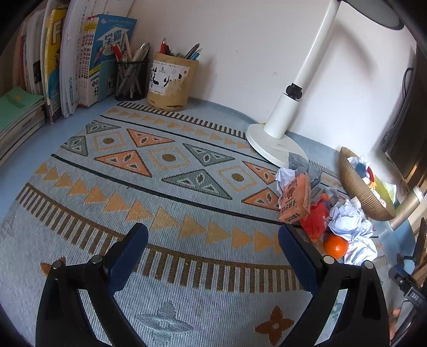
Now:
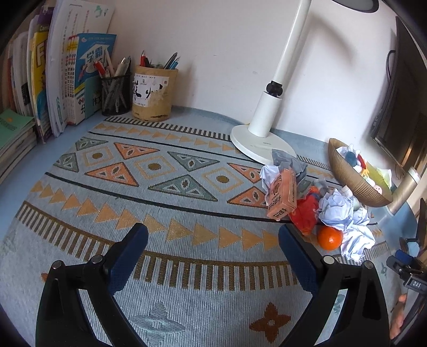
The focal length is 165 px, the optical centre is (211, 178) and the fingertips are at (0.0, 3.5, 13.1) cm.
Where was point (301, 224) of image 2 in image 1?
[310, 230]
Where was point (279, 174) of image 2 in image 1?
[294, 178]
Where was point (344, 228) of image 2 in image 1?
[351, 238]
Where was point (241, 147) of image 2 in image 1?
[257, 146]
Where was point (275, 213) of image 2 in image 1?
[287, 217]
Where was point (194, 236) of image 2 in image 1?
[207, 234]
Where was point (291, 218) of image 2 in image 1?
[301, 223]
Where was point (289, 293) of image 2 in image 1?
[294, 298]
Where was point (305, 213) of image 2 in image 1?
[315, 219]
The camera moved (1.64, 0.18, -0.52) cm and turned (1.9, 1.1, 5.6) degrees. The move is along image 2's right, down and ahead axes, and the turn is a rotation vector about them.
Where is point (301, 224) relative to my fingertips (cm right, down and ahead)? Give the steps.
Match in image 1: (310, 230)
Lens distortion: too large to triangulate
Depth ≈ 18.8 cm
Right of the camera ≈ 11.7 cm
Down from the camera ≈ 6.0 cm
From the fingertips = (right, down, depth) - fingertips = (11.7, 6.0, 18.8) - (0.0, 3.5, 13.1) = (11.7, 2.5, 5.7) cm
Would the fingertips close on that exact spot? no
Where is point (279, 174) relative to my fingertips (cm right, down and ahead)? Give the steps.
Match in image 1: (294, 178)
Lens distortion: too large to triangulate
Depth ≈ 20.7 cm
Right of the camera ≈ 9.0 cm
Down from the camera ≈ -0.6 cm
From the fingertips = (right, down, depth) - fingertips = (9.0, -0.6, 20.7) - (0.0, 3.5, 13.1) = (9.0, -4.1, 7.6) cm
Would the fingertips close on that exact spot? no
